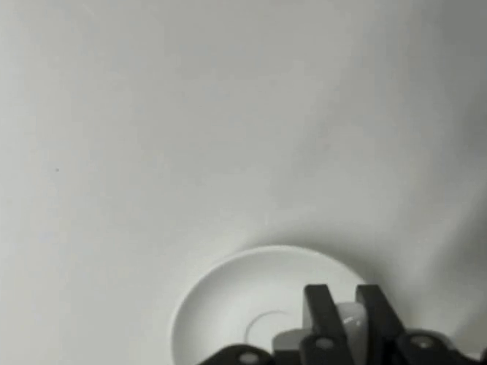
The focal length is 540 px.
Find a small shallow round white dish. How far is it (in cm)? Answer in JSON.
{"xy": [241, 306], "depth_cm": 29.9}
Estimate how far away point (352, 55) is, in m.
0.255
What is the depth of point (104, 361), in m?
0.318
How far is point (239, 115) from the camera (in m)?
0.267
